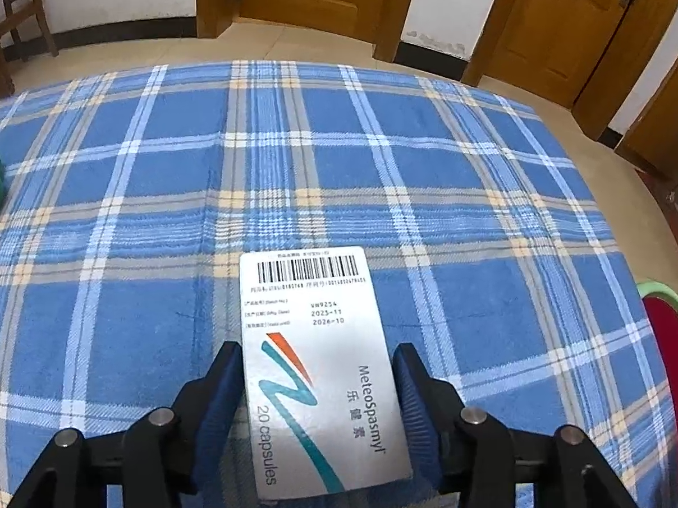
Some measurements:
1. How wide do my fingers need to spread to hold the medicine box (millimeters)? Just the number.
49
2. Which of the two, the plaid tablecloth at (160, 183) or the medicine box, is further from the camera?
plaid tablecloth
3. how far away is the medicine box at (317, 368) from the plaid tablecloth
(Unit: millimeters) Just the number.
126
